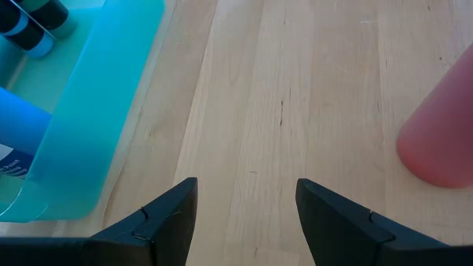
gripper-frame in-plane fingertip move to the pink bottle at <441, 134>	Right: 9.3 cm; up: 1.9 cm
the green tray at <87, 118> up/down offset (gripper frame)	Up: 1.1 cm
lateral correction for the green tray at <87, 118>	Left
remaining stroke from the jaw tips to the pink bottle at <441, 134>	1.7 cm
